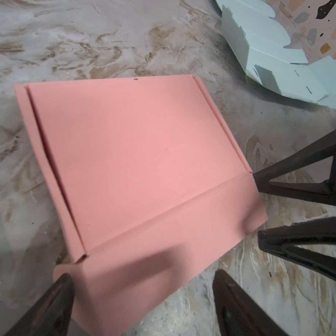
How far is it, along the gripper's heading, from the fingertips to the lid at (132,157) (metres)?

about 0.055 m

What lateral and vertical jog brings the TCP onto the line toward the lid at (132,157) (metres)?

0.005 m left, then 0.043 m up

